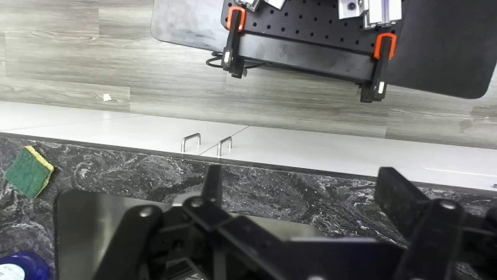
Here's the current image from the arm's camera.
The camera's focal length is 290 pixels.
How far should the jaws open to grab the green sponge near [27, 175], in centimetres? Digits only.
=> 8.0
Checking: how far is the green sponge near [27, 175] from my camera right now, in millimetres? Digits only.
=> 556
